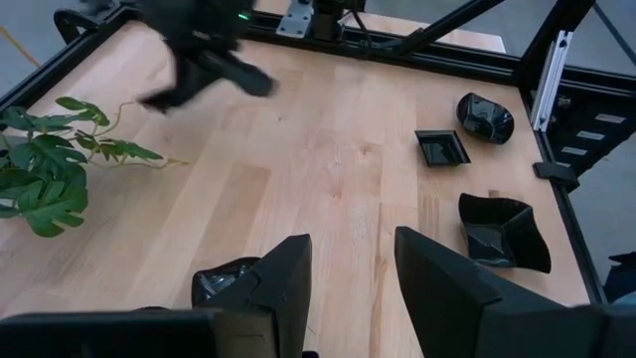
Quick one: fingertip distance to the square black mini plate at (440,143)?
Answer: 37.5 cm
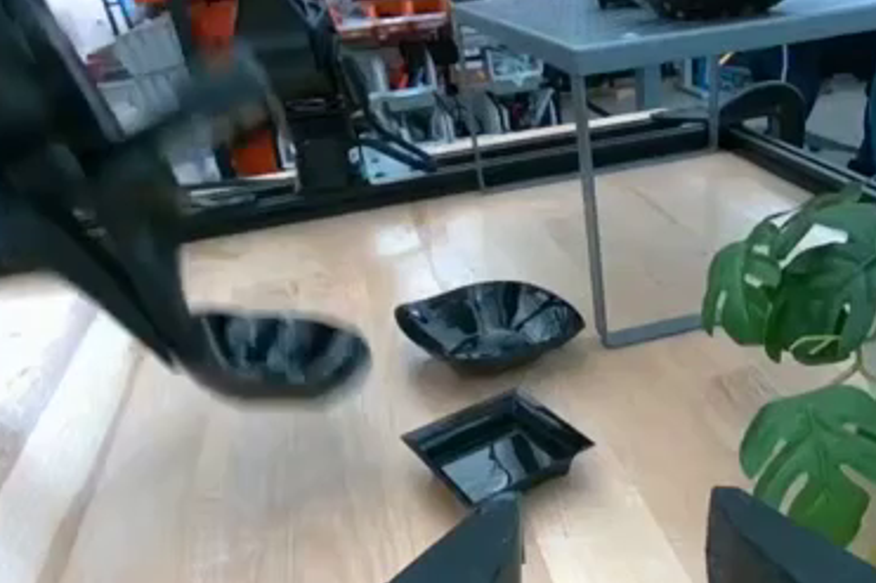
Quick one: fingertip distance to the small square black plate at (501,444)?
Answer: 23.0 cm
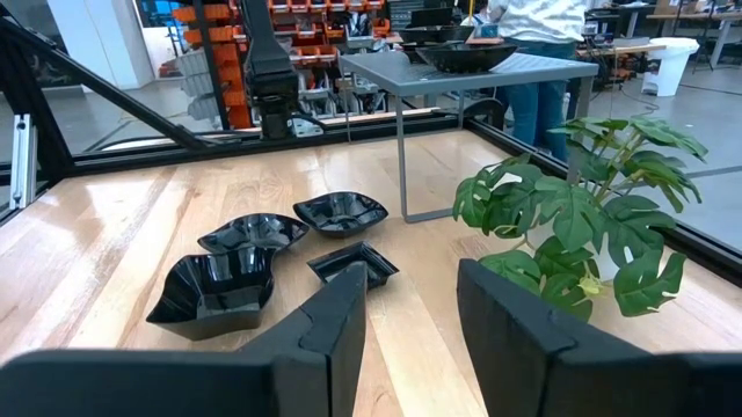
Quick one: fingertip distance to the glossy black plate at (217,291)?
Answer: 27.0 cm
